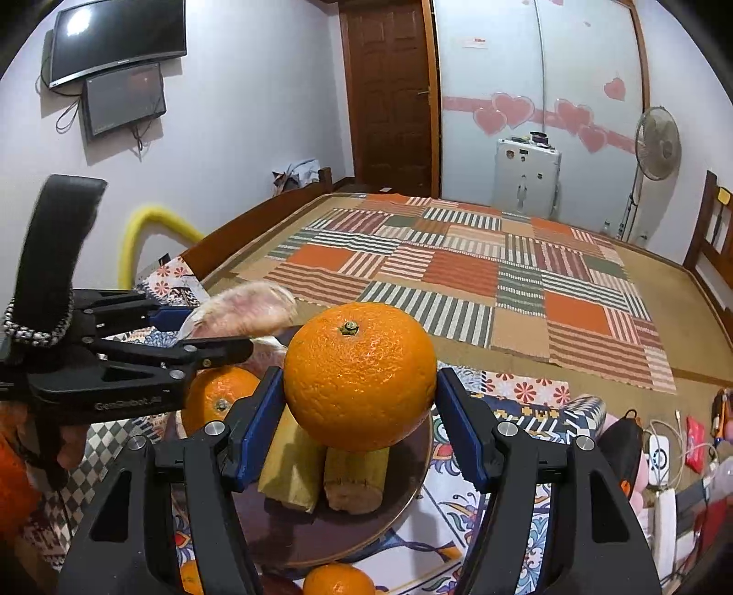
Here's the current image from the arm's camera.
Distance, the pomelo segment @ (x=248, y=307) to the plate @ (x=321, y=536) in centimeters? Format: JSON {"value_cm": 14.8}
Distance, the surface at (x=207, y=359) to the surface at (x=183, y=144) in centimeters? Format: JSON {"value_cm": 147.1}
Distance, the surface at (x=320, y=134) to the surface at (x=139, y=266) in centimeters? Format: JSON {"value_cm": 184.5}
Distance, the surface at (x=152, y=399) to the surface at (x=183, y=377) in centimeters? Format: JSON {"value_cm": 1.9}
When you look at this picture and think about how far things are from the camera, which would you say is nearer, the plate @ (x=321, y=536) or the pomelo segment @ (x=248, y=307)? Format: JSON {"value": "plate"}
